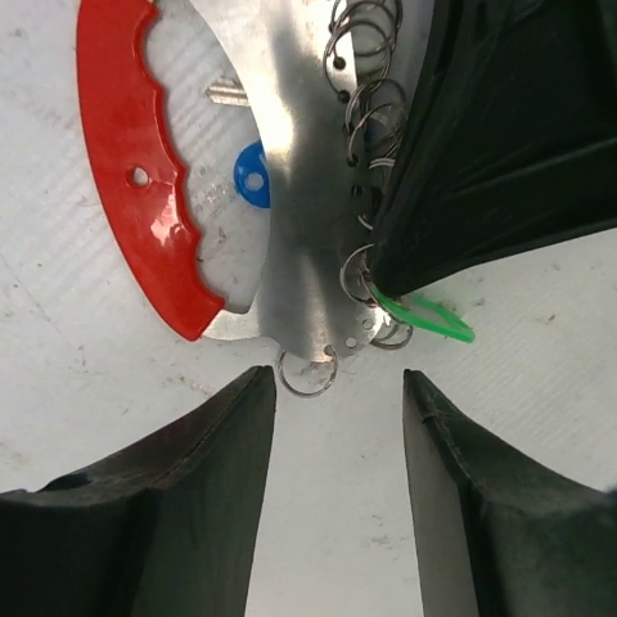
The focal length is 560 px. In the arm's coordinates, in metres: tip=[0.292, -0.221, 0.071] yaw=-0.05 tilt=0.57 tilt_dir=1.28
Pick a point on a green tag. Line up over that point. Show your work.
Green tag: pixel (414, 311)
Where the gripper would land: (320, 304)
Gap right in the image: about 0.033 m
Gap up in the image: about 0.001 m
Image right, in the arm's axes = (cos(yaw), sin(yaw)) = (cos(-0.05), sin(-0.05)) = (0.999, -0.050)
Image up, in the arm's axes = (-sin(yaw), cos(yaw)) = (0.050, 0.999)
Move = gap right * image right + gap up * image up = 0.033 * (0.999, -0.050) + 0.001 * (0.050, 0.999) = (0.033, -0.001) m
Goal = tip + move = (0.292, -0.221) + (0.033, -0.001) = (0.325, -0.222) m
Length of the move = sqrt(0.033^2 + (-0.001)^2) = 0.033 m
Lined up before the move (within 0.02 m)? 0.033 >= 0.02, so no
